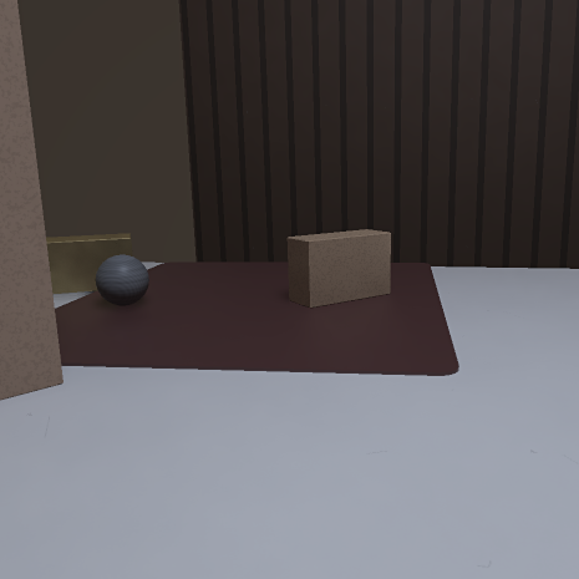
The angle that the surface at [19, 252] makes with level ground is 90 deg.
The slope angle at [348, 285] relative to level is 90 deg.
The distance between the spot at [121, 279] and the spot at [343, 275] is 16.8cm.
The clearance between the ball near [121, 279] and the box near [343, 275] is 11.0cm.
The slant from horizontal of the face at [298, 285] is 90 deg.
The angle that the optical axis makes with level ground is 12 deg.
